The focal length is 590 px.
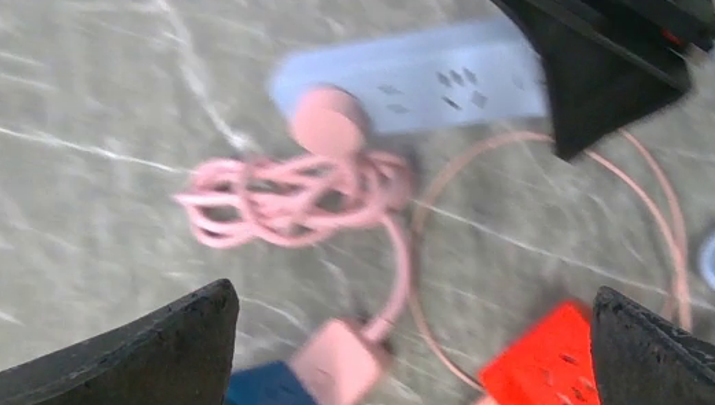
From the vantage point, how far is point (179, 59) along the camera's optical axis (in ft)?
1.534

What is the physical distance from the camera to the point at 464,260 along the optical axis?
35.0 centimetres

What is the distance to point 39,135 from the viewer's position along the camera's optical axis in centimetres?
52.5

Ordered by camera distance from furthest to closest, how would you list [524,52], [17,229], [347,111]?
[17,229] → [347,111] → [524,52]

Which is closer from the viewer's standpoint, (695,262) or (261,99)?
(695,262)

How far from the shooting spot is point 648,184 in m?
0.308

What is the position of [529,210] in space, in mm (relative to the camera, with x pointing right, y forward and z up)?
(100, 336, -5)

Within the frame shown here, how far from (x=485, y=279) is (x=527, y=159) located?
7.5 centimetres

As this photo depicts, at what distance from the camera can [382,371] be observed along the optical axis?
34.9 cm

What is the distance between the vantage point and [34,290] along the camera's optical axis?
506 millimetres

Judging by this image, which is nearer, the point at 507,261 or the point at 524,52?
the point at 524,52

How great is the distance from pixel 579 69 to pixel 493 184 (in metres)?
0.114

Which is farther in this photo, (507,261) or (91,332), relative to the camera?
(91,332)

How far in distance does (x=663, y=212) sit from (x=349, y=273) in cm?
19.3

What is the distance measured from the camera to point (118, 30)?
1.635ft

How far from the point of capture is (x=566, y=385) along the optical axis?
0.847 ft

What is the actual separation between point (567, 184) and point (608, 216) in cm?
2.9

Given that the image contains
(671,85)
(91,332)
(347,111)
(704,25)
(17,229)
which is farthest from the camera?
(17,229)

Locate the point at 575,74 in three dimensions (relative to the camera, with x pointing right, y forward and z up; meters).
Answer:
(0.094, 0.246, 0.055)

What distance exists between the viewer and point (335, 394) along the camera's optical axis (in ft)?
1.143

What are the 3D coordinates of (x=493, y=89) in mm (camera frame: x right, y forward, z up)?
(64, 274, 53)

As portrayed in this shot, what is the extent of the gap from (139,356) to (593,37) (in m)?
0.188

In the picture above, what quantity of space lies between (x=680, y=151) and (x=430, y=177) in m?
0.145
